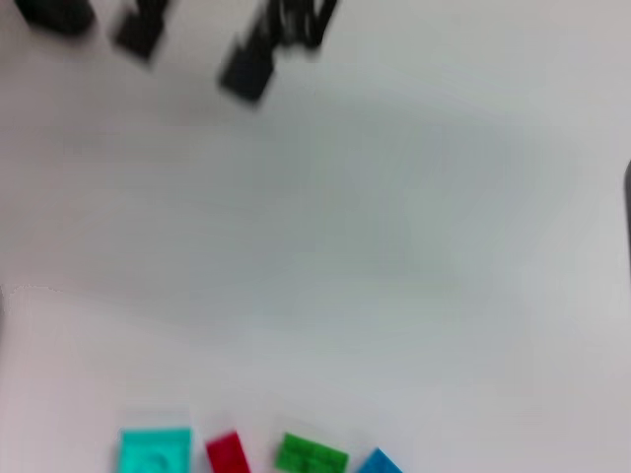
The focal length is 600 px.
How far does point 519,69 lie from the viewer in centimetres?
40.9

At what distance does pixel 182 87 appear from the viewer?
1.255ft

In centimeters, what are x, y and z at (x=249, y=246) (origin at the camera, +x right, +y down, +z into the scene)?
(-3.3, 0.4, 33.5)

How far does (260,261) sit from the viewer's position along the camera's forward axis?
0.331 metres

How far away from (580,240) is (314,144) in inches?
6.57

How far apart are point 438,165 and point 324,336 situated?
132 mm

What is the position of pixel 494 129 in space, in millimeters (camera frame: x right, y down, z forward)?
(118, -70, 384)

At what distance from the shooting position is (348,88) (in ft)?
1.283

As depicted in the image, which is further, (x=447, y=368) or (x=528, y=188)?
(x=528, y=188)

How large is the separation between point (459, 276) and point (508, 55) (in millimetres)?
173

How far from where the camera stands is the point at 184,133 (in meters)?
0.366

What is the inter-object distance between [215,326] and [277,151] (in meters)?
0.116

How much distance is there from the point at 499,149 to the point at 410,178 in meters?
0.063

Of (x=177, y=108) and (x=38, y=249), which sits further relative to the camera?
(x=177, y=108)

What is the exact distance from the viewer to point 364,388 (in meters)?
0.306

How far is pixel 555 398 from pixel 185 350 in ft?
0.628

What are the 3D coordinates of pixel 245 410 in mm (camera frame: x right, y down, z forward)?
(-32, 84, 297)

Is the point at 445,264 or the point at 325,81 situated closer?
the point at 445,264

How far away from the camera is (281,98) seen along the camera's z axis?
384 mm

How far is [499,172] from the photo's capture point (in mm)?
370

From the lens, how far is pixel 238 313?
31.7 cm
